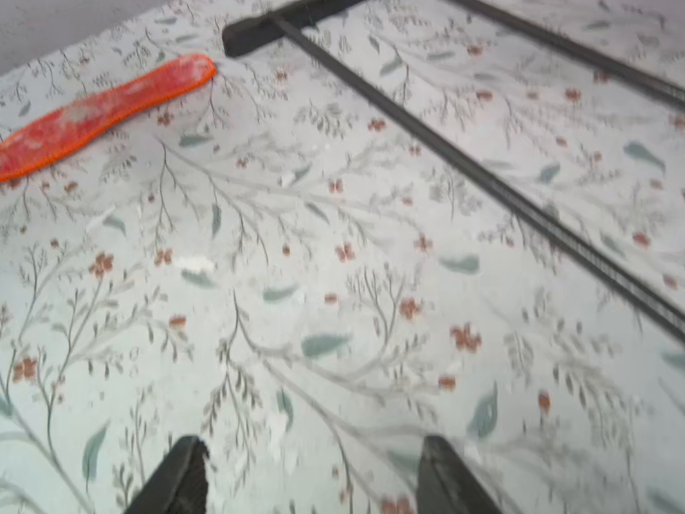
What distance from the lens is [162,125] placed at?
1.322ft

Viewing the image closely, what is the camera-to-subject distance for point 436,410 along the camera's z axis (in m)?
0.25

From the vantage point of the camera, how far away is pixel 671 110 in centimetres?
37.8

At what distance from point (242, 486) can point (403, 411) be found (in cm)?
9.2

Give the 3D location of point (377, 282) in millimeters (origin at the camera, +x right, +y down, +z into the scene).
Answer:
(22, 14, 294)

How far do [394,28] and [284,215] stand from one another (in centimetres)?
28.8

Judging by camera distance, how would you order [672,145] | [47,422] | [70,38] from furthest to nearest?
1. [70,38]
2. [672,145]
3. [47,422]

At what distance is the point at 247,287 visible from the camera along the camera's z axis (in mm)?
294

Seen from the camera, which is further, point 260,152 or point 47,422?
point 260,152

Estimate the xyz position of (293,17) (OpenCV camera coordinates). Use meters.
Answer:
(-0.059, -0.264, 0.484)

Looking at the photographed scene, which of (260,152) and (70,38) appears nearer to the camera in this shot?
(260,152)

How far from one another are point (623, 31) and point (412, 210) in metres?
0.33

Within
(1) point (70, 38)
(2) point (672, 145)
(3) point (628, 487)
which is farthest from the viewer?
(1) point (70, 38)

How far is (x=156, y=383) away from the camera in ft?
0.85

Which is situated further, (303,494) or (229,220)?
(229,220)

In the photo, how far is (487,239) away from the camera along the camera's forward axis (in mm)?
311

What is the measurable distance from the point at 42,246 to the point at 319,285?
0.732 ft

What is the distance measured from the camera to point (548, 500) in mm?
223

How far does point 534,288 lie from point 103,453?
0.27 m

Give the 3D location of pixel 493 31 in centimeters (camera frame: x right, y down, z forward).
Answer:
(16.5, -23.4, 47.0)

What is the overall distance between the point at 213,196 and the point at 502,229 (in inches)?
8.76

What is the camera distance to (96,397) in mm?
255

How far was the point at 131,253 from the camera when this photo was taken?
315 mm
